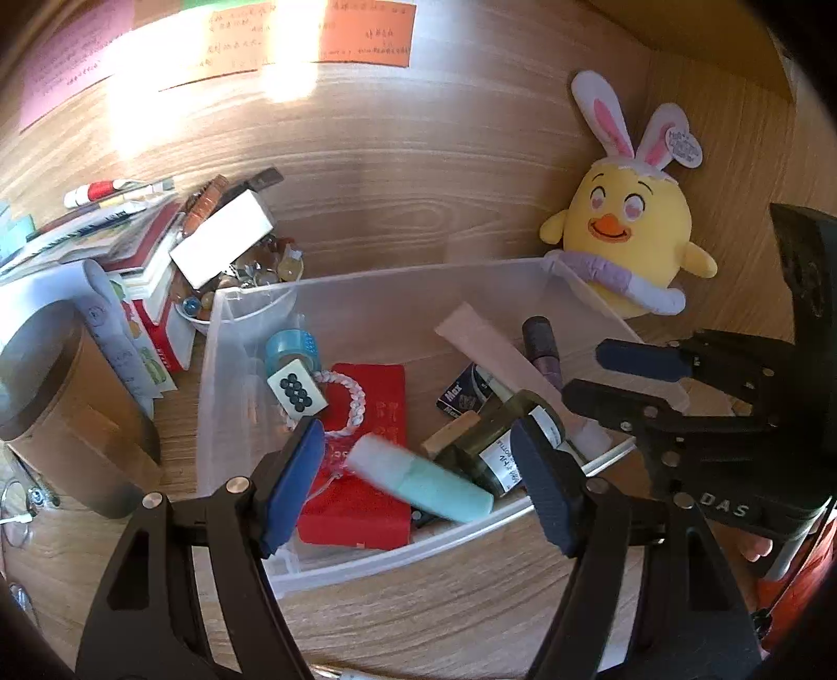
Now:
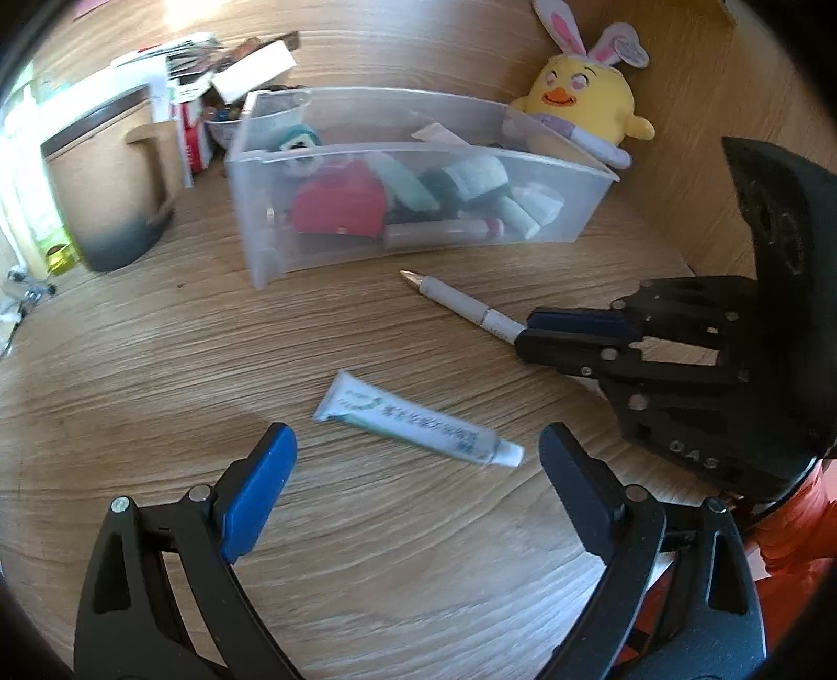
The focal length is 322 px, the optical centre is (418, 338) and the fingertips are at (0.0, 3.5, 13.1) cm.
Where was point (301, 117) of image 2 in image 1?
[292, 304]
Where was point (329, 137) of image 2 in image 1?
[330, 348]
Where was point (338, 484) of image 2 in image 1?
out of view
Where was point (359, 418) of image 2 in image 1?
out of view
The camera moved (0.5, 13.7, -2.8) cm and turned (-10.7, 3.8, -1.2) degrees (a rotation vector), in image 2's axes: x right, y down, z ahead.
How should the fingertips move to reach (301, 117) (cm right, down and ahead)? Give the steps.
Match in image 1: (292, 304)
Lens distortion: too large to triangulate
Estimated depth: about 21.4 cm
Right of the camera: about -10.0 cm
Down from the camera: about -18.9 cm
Offset = (right, down, depth) - fingertips = (-10.0, -18.9, 21.4) - (0.0, 3.5, 13.1) = (-10.0, -22.4, 8.3) cm
Would the fingertips close on that exact spot? no
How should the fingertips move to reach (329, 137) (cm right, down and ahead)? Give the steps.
Match in image 1: (330, 348)
Lens distortion: too large to triangulate
Estimated depth: about 24.0 cm
Right of the camera: about -7.9 cm
Down from the camera: about -18.0 cm
Offset = (right, down, depth) - fingertips = (-7.9, -18.0, 24.0) - (0.0, 3.5, 13.1) = (-7.9, -21.5, 10.9) cm
Would the fingertips close on that exact spot? no
